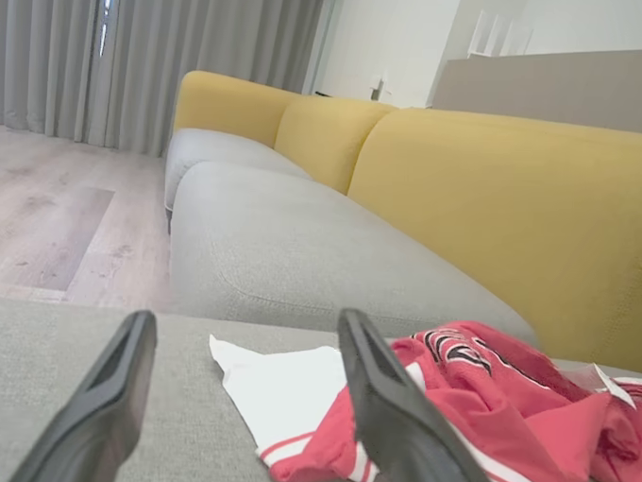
As far as I can tell, the garment at (489, 420) is 25.4cm from the camera.
As far as I can tell, the yellow backrest at (565, 212) is 89.3cm from the camera.
As far as I can tell, the surface at (487, 183) is 109.5cm from the camera.
As far as I can tell, the surface at (521, 302) is 91.7cm from the camera.
As far as I can tell, the surface at (175, 100) is 343.0cm from the camera.
As far as I can tell, the surface at (500, 419) is 25.5cm from the camera.
The camera is separated from the surface at (255, 387) by 31.9cm.
